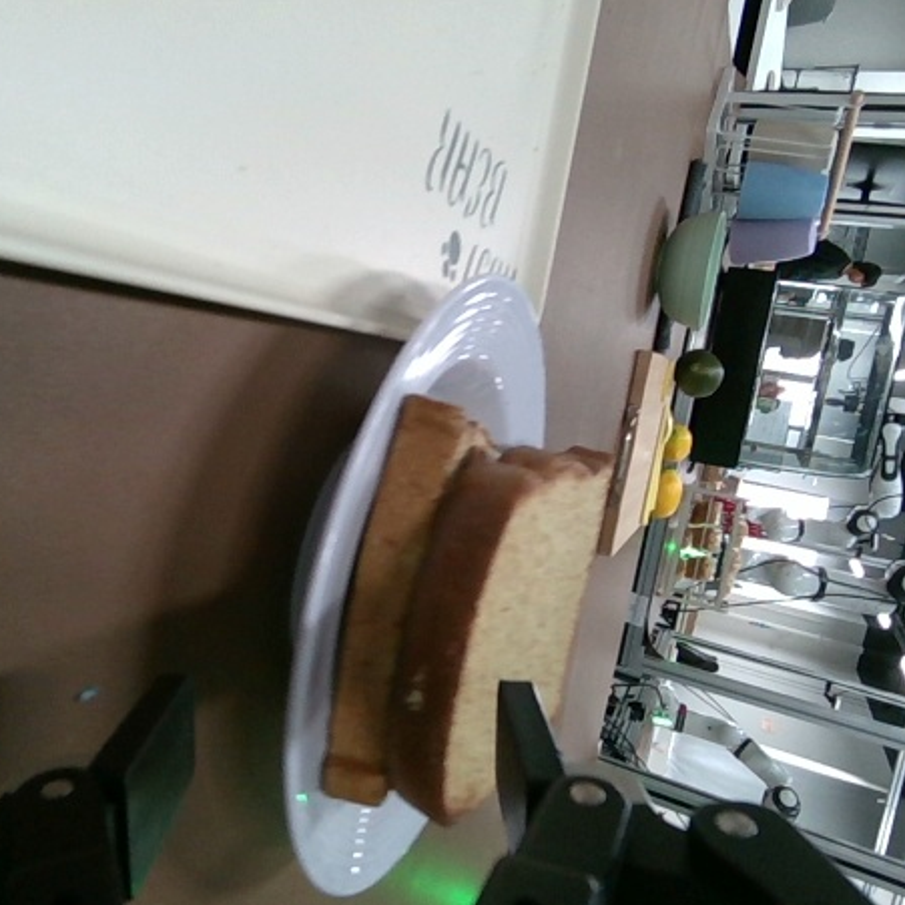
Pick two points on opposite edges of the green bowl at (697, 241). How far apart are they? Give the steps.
Physical size ≈ 11.5 cm
Edge pixels: (676, 319), (702, 214)
Apparent size = sqrt((702 - 676)^2 + (319 - 214)^2) = 108 px
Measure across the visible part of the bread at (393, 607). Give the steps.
Physical size ≈ 10.6 cm
Edge pixels: (338, 795), (453, 408)
Apparent size = sqrt((453 - 338)^2 + (795 - 408)^2) = 404 px
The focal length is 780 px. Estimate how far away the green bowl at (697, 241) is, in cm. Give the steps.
Depth = focal length * physical size / apparent size = 780 * 11.5 / 108 = 83.1 cm
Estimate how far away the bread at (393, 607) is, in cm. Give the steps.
Depth = focal length * physical size / apparent size = 780 * 10.6 / 404 = 20.5 cm
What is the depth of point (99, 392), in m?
0.150
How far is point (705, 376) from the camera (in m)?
1.055
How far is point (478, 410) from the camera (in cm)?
30.4
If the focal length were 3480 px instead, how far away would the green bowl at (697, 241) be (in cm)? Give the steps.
Depth = focal length * physical size / apparent size = 3480 * 11.5 / 108 = 370.6 cm
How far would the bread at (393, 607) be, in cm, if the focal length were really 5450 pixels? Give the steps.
Depth = focal length * physical size / apparent size = 5450 * 10.6 / 404 = 143.0 cm
